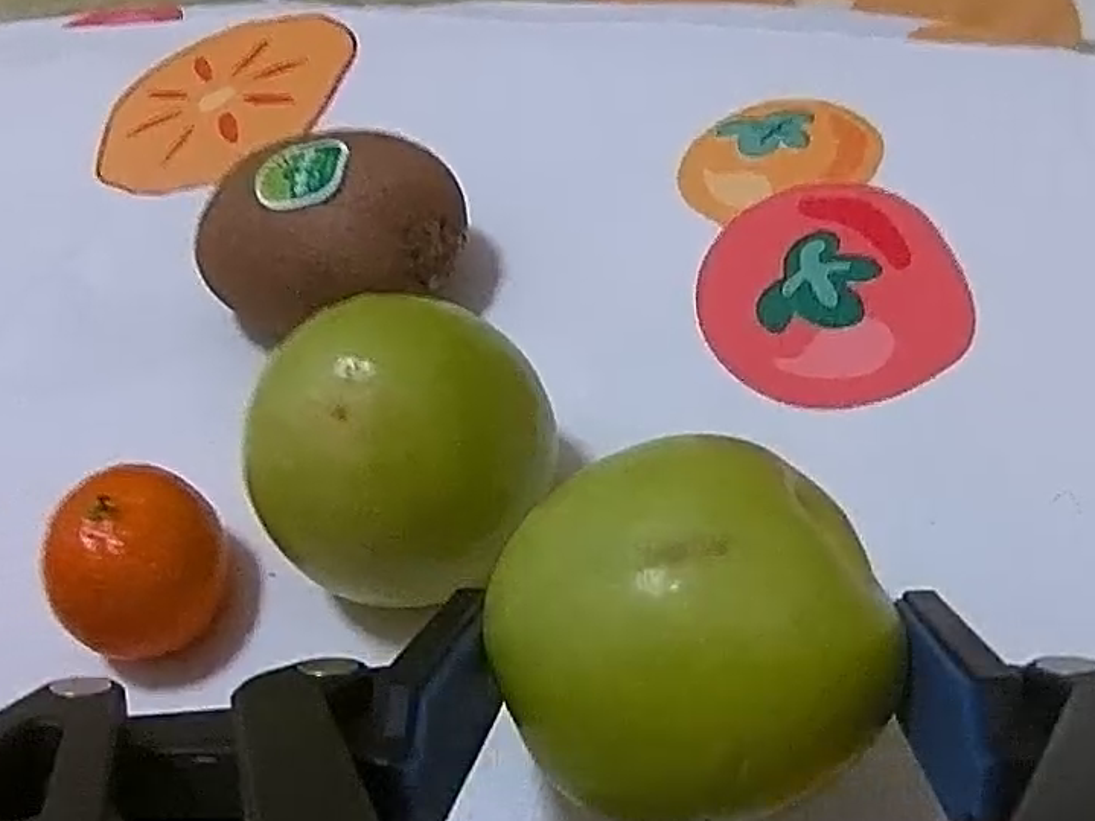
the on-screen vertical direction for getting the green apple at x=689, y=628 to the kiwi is up
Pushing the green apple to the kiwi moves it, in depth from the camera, farther
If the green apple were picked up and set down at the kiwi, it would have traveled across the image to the left.
